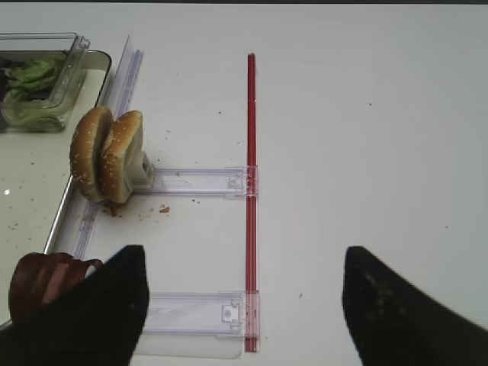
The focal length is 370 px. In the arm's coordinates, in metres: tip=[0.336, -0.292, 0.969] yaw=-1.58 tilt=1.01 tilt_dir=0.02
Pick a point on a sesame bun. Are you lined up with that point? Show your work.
Sesame bun: at (90, 133)
Spot straight below the gripper: below the picture
Error right in the picture ~ -0.139 m
Error up in the picture ~ 0.174 m
Picture right, in the arm's axes = (cos(yaw), sin(yaw)) = (cos(-1.58), sin(-1.58)) = (-0.009, -1.000)
Picture up, in the arm's axes = (-sin(yaw), cos(yaw)) = (1.000, -0.009)
Move = error right * picture right + error up * picture up = -0.139 * (-0.009, -1.000) + 0.174 * (1.000, -0.009) = (0.175, 0.137) m
Target = tip + move = (0.336, -0.292) + (0.175, 0.137) = (0.511, -0.155) m
Distance to move = sqrt(0.175**2 + 0.137**2) = 0.222 m
Lined up (within 0.02 m)? 0.222 >= 0.02, so no
